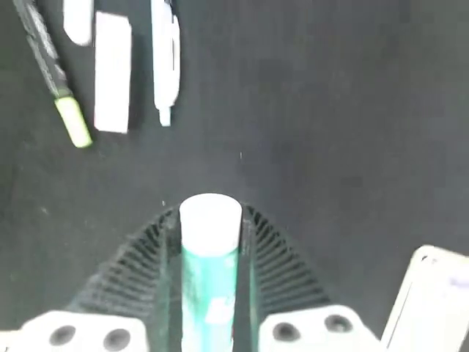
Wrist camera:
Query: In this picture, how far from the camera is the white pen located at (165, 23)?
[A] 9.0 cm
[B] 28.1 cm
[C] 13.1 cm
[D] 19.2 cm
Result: [D]
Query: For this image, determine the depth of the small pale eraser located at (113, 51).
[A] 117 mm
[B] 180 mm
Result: [B]
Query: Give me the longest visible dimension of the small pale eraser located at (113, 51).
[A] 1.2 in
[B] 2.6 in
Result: [B]
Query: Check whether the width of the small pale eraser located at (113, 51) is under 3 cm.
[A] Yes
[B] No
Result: [A]
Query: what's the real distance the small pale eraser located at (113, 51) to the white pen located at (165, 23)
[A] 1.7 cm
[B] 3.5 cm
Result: [B]
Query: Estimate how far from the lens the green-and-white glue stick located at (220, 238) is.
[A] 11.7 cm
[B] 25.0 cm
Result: [A]
